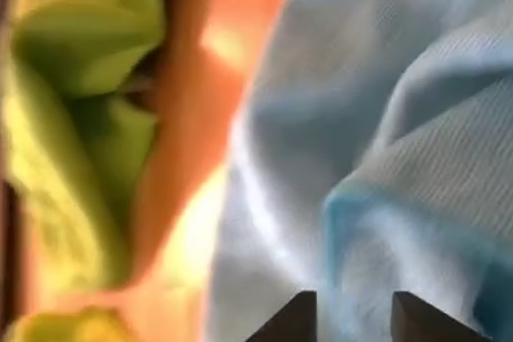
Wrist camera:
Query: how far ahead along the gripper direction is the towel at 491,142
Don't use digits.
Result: Three centimetres.
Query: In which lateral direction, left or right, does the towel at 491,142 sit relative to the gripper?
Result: Right.
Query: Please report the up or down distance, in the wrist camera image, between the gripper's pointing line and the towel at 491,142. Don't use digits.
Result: Up by four centimetres.
